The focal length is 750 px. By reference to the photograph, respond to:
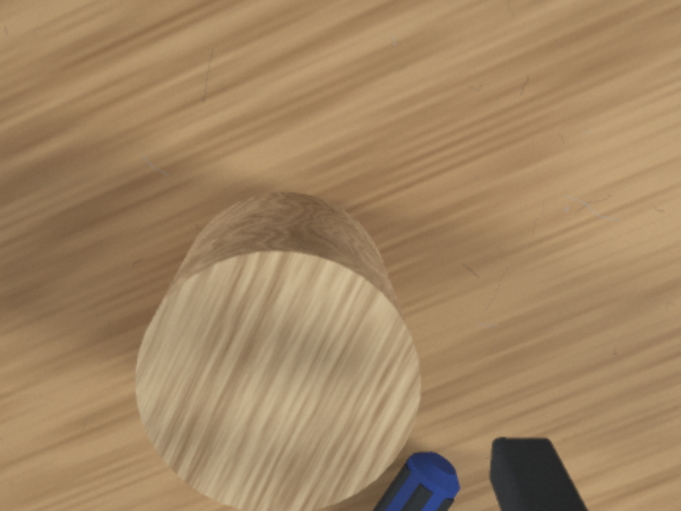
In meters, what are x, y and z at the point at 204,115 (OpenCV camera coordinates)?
(-0.033, -0.034, 0.178)

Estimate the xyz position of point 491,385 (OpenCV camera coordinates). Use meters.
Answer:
(0.039, 0.034, 0.201)

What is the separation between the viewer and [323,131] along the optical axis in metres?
0.180

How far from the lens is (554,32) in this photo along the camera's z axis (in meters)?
0.177

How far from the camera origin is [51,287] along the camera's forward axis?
188mm

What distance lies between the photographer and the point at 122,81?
0.175 meters

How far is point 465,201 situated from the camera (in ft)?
0.614

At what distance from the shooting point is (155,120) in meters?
0.177

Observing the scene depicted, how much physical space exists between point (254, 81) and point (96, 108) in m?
0.039

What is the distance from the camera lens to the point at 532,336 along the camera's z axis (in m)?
0.198

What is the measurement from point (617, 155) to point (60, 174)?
13.6cm

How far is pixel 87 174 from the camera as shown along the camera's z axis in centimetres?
18.0

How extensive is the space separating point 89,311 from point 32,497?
57mm
